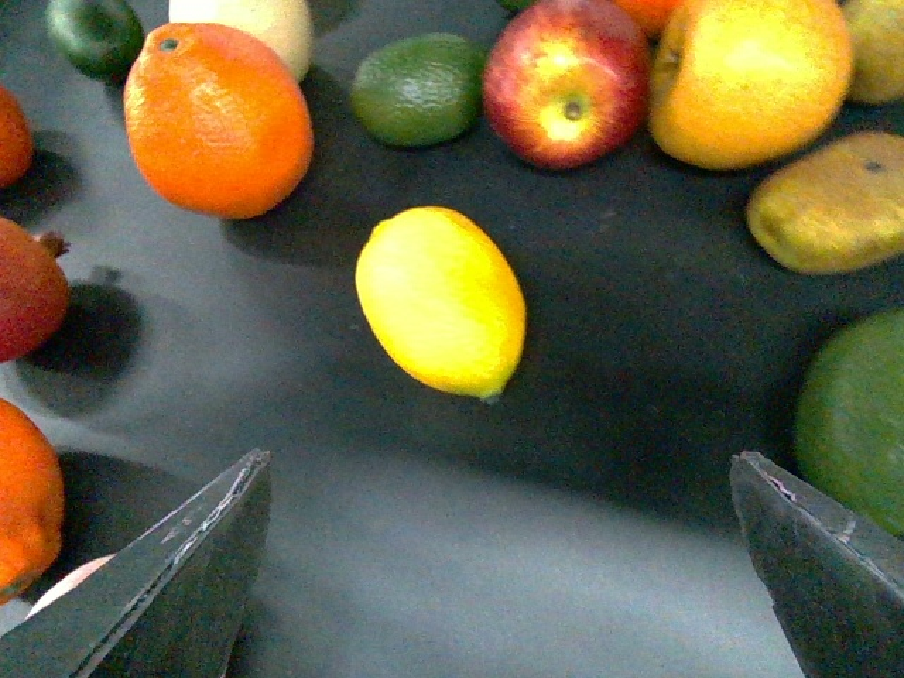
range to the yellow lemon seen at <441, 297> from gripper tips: 13 cm
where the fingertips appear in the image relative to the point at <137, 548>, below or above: Above
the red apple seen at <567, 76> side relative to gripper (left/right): Right
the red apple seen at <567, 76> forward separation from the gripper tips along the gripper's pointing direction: 21 cm
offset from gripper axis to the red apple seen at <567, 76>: 5 cm to the right, then 5 cm up
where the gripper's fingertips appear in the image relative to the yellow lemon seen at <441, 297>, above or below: Below
